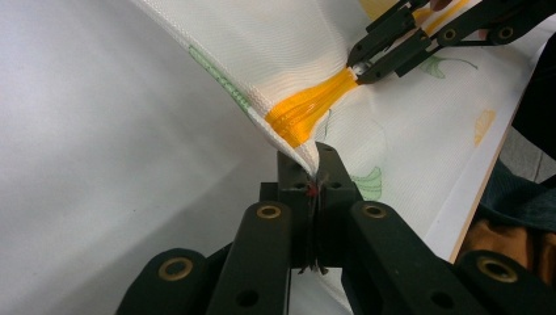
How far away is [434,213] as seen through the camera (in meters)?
0.18

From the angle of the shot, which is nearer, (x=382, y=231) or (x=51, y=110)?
(x=382, y=231)

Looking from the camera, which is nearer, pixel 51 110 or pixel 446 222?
pixel 51 110

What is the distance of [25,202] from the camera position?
0.328 ft

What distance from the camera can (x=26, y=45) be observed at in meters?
0.12

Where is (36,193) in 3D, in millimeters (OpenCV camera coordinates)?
(-87, 13, 102)

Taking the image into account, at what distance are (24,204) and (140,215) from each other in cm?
3.8

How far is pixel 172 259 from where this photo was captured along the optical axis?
6.0cm

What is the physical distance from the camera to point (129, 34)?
0.14m

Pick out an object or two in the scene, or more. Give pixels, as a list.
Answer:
- zipper (304, 112)

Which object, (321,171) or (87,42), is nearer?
(321,171)

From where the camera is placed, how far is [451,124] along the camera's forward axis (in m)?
0.22

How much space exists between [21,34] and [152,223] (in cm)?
9.8

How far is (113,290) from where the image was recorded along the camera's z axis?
0.333 ft

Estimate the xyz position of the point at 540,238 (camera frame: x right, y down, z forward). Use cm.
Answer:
(27.3, 8.4, 29.4)

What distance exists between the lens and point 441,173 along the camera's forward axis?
0.652ft

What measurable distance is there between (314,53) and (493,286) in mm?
169
